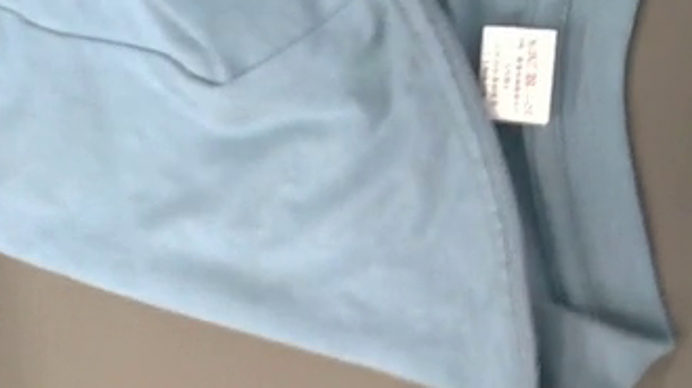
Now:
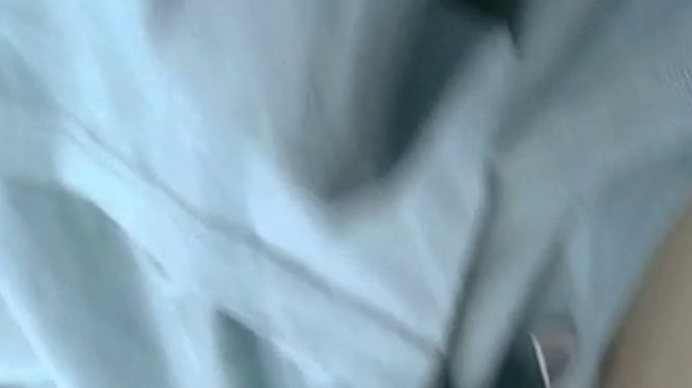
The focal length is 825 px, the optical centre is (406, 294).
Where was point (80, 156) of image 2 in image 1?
out of view
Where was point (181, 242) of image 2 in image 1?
out of view
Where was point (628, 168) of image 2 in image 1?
out of view
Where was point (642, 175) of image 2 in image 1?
out of view
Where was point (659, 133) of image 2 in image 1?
out of view
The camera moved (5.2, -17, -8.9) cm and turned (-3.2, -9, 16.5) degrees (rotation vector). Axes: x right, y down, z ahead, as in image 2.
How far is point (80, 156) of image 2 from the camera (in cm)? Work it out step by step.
Match in image 1: out of view, so can't triangulate
Estimated depth ~ 26.3 cm
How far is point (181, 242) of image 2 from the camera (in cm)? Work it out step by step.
Match in image 1: out of view, so can't triangulate
Estimated depth ~ 26.6 cm
